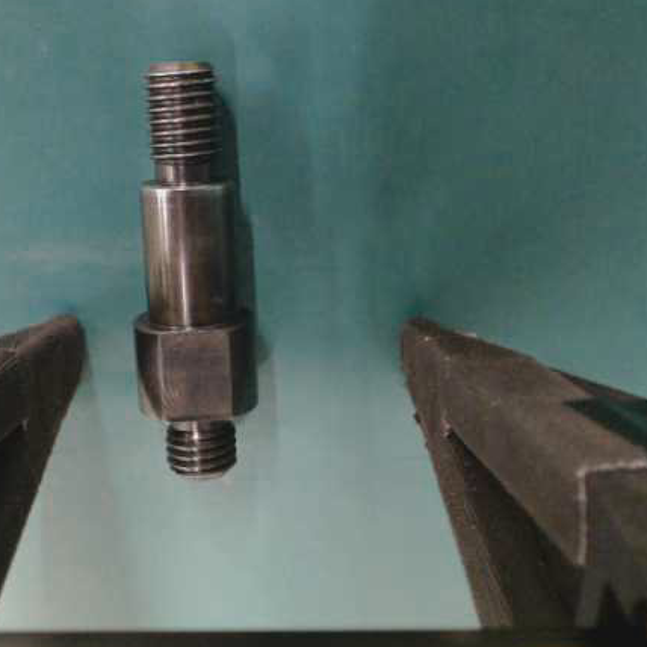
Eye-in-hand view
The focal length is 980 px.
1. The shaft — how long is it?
2.5 in
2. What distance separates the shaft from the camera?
5.9 in
